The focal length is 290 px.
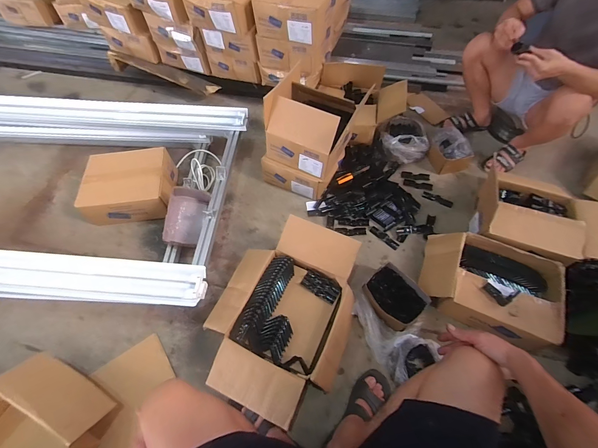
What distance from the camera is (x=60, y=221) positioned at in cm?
118.2

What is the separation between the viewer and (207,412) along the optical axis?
0.553 metres

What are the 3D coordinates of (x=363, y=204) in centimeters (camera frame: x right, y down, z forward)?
(27.3, -8.1, 121.1)

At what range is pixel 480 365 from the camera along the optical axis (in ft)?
2.002

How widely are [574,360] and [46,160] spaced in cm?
232.3

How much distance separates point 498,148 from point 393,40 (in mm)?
932

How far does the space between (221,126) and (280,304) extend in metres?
0.818

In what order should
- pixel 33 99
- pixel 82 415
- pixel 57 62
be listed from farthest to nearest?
1. pixel 57 62
2. pixel 33 99
3. pixel 82 415

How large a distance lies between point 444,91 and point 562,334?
4.377 feet

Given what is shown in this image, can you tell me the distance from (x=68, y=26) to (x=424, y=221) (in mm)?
2394

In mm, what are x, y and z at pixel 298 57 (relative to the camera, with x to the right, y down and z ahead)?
(-3, -719, 1237)

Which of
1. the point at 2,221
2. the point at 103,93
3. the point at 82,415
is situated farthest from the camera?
the point at 103,93

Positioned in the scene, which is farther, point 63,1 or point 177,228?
point 63,1

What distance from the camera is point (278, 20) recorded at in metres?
1.141

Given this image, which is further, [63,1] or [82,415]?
[63,1]

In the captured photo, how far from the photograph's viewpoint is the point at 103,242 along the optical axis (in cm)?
113.3

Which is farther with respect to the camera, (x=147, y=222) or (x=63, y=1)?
(x=63, y=1)

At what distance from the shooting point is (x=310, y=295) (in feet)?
3.189

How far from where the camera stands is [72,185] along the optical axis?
1292mm

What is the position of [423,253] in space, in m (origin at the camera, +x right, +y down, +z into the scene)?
(0.491, 0.118, 1.132)

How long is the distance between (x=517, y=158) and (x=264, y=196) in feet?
4.025

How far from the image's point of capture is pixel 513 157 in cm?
139.2

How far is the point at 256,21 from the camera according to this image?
1188 mm
